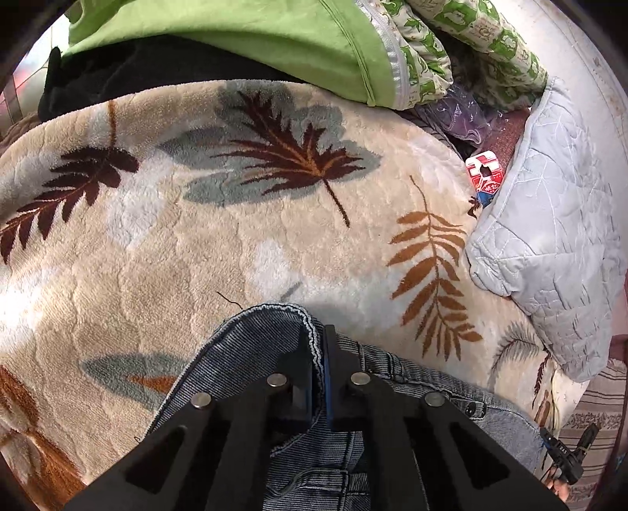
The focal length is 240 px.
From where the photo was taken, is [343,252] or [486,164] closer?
[343,252]

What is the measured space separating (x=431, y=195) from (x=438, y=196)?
13 mm

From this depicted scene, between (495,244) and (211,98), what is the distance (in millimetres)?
301

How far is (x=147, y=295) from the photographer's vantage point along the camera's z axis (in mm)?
100

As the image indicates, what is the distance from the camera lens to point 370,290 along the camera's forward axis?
6.08 inches

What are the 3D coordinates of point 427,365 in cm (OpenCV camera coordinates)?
(8.6, 7.1, 15.7)

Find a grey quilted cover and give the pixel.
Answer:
(550,235)

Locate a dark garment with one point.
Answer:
(117, 74)

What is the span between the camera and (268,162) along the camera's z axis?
0.505ft

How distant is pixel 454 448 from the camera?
0.044 m

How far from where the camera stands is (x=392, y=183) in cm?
19.9

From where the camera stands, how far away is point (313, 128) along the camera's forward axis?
0.173 metres

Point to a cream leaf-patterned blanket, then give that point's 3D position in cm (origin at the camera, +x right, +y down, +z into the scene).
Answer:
(176, 235), at (-7.4, -1.9, 11.5)

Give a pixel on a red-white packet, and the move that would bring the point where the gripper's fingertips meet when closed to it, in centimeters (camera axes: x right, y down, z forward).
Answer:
(484, 173), offset (26.5, -18.5, 14.8)

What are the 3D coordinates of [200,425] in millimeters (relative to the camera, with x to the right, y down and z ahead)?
(-33, 46, 55)

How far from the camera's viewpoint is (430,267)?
18.5cm

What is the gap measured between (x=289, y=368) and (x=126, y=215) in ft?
0.394

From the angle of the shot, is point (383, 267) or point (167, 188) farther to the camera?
point (383, 267)

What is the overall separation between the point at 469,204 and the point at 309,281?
24.7 cm

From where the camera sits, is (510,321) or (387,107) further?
(510,321)

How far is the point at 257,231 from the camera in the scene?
0.137m

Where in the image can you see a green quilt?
(255, 35)
